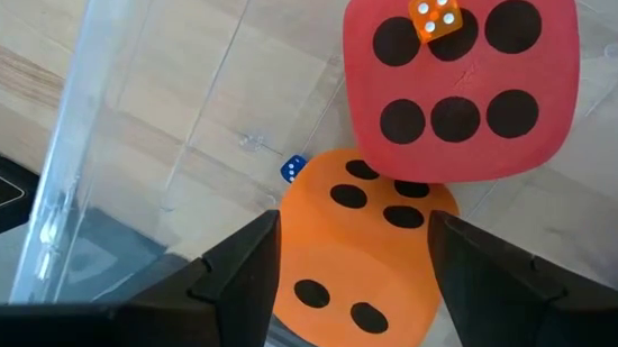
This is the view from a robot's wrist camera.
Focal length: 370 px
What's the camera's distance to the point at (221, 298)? 6.2 cm
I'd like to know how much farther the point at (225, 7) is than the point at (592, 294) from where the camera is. 16.9 cm
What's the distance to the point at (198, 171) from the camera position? 27.1 cm
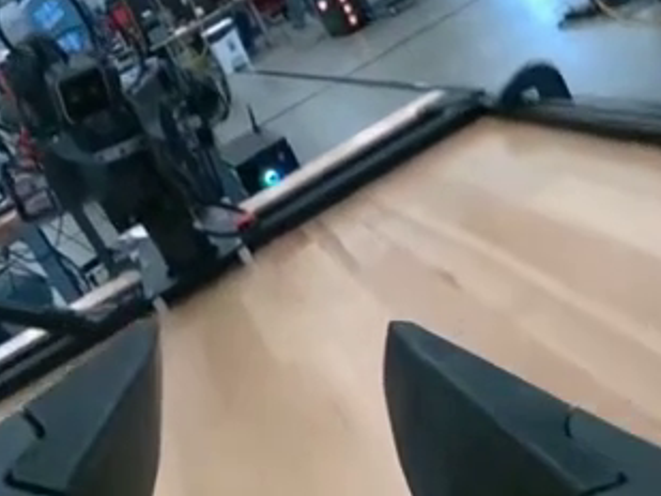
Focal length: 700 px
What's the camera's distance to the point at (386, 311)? 54.1 cm
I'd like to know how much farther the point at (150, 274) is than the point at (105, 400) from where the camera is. 70.6 cm
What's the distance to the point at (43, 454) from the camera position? 6.2 cm
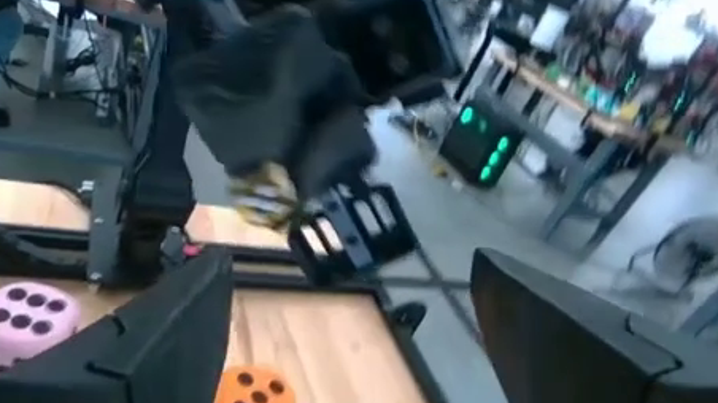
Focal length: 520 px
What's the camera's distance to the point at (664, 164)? 348.5 cm
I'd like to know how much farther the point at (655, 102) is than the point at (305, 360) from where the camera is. 288.7 cm
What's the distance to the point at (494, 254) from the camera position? 10.4 cm
